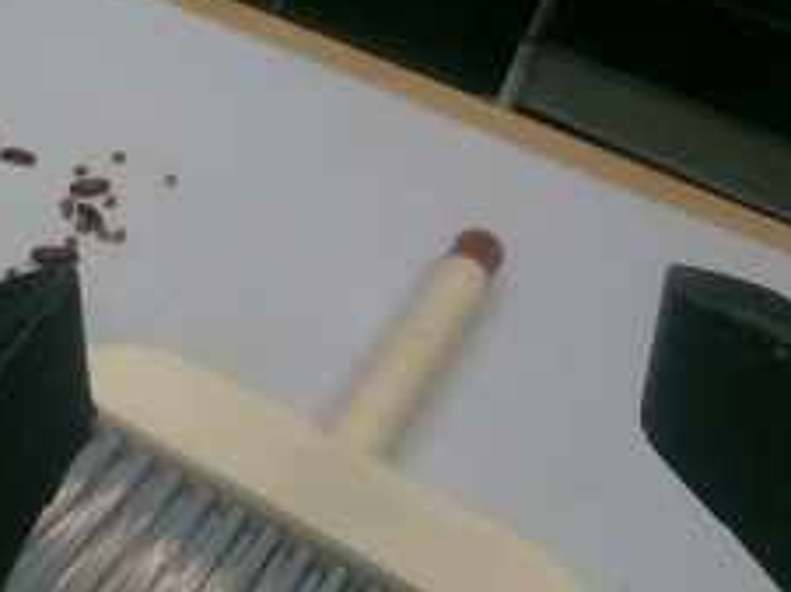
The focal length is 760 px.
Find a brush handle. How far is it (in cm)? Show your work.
Position in the image: (383, 401)
Opposite edges: (398, 327), (445, 357)
Apparent size = √((445 - 398)² + (357 - 327)²) = 56 px
Physical size ≈ 2.0 cm
Distance = focal length · physical size / apparent size = 760 · 2.0 / 56 = 27.1 cm
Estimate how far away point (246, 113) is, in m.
0.40
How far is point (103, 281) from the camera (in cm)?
27.4
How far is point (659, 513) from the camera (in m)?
0.25
